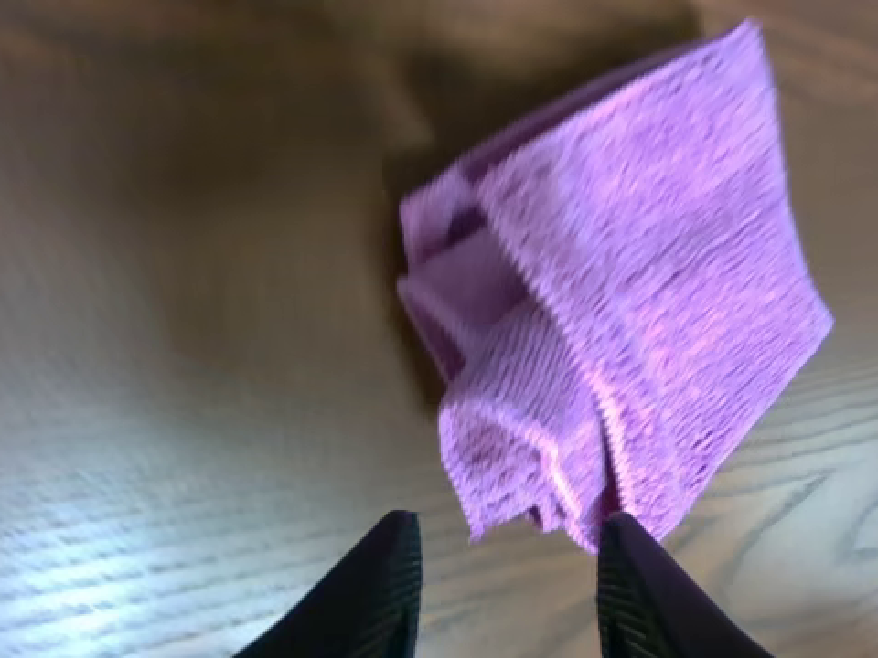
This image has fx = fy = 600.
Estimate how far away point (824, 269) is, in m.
0.28
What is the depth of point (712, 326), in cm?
18.5
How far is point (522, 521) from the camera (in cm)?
21.8
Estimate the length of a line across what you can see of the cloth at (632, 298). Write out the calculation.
Physical size ~ 12.9 cm
Edges: (429, 351), (799, 255)
Size in the image = sqrt((799 - 429)**2 + (351 - 255)**2) = 382 px
